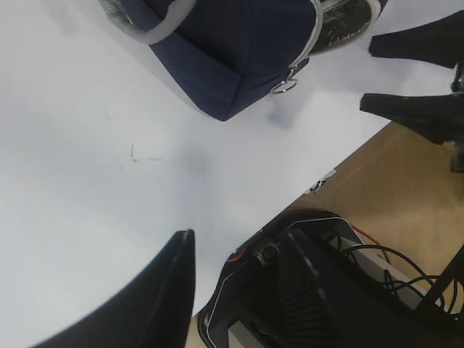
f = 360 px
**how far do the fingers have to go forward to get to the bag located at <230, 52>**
~7.2 inches

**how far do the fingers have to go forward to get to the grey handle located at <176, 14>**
~6.6 inches

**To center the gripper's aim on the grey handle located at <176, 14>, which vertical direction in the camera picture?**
Up

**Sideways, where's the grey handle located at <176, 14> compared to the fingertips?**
Left by 1.6 inches

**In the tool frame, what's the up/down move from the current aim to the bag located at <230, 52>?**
Up by 2.1 inches

